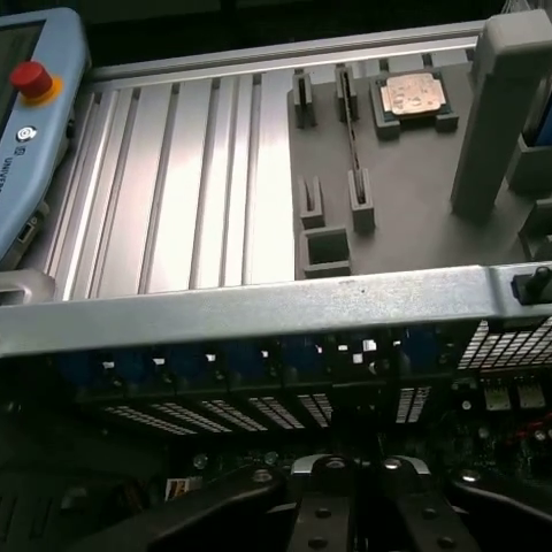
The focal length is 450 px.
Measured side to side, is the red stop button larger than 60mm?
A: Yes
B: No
B
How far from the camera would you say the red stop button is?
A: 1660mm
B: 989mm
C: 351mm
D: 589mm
C
